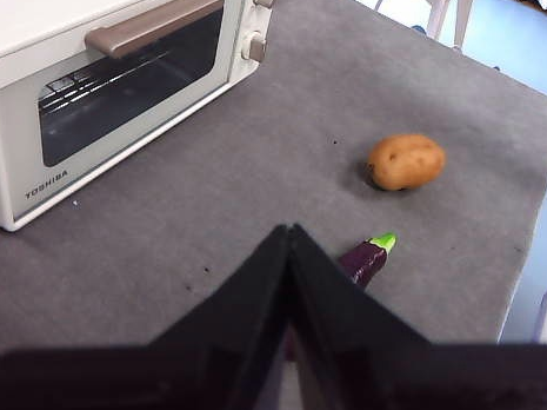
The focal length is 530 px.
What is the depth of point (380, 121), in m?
0.715
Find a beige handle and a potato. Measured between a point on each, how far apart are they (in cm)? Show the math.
Beige handle: at (118, 40), depth ≈ 39.6 cm
Potato: at (405, 160), depth ≈ 59.1 cm
Gap in the image plane ≈ 27.4 cm
Depth gap = 59.1 - 39.6 = 19.5 cm
Total distance = sqrt(gap in the image plane^2 + depth gap^2) = sqrt(27.4^2 + 19.5^2) = 33.6 cm
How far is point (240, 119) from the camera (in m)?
0.655
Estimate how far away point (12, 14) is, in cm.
36.8
